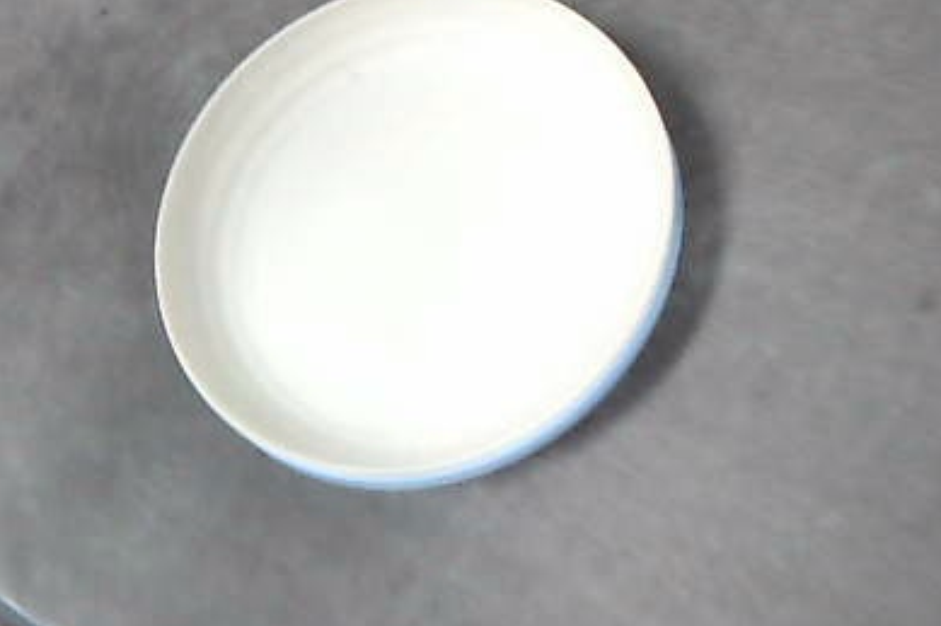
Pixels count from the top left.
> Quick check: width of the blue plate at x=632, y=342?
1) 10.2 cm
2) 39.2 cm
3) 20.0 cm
3
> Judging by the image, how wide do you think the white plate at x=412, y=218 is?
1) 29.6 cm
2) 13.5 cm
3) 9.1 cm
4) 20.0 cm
4
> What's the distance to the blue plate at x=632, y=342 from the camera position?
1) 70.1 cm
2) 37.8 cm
2
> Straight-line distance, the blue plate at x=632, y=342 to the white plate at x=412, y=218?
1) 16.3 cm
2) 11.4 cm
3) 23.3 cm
2
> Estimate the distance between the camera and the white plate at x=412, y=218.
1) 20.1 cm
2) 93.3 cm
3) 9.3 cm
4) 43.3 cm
4
